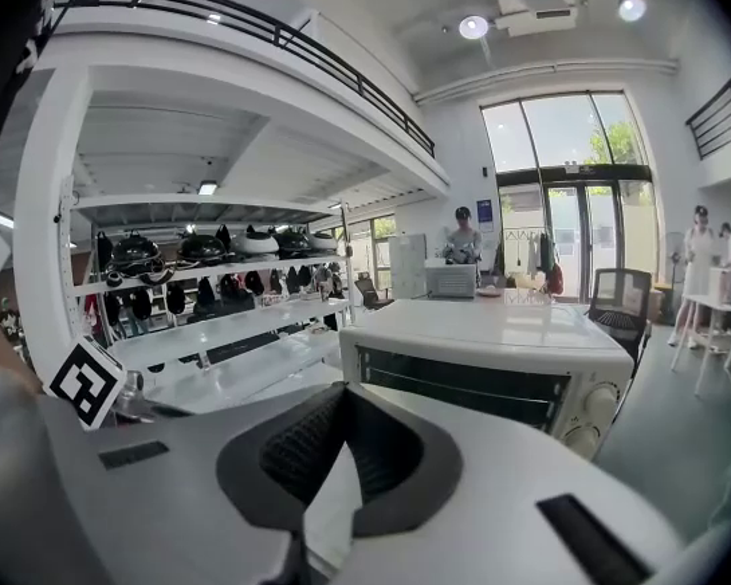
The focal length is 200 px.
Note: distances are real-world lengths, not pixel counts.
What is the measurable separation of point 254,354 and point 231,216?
1286 mm

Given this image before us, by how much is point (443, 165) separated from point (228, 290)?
4.914 m

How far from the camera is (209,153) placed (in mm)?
1828

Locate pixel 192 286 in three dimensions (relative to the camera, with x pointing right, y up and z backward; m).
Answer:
(-4.127, 0.124, -3.883)

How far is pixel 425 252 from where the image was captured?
457.8 cm

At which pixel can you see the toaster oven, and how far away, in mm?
[492,368], 232 mm

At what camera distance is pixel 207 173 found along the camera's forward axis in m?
2.131

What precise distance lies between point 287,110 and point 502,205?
4.339 meters

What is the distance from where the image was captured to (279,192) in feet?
11.823

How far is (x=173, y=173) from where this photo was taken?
1783 mm

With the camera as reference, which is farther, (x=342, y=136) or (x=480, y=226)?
(x=480, y=226)

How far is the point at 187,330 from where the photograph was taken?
3.887 ft

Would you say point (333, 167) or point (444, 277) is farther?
point (333, 167)

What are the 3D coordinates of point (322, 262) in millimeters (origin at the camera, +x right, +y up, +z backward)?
(-359, 255, -1666)

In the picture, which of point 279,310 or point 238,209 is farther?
point 279,310

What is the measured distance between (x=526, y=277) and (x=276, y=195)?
5.382 meters

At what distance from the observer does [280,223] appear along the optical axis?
1.983m

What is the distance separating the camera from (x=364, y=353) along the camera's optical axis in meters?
0.350
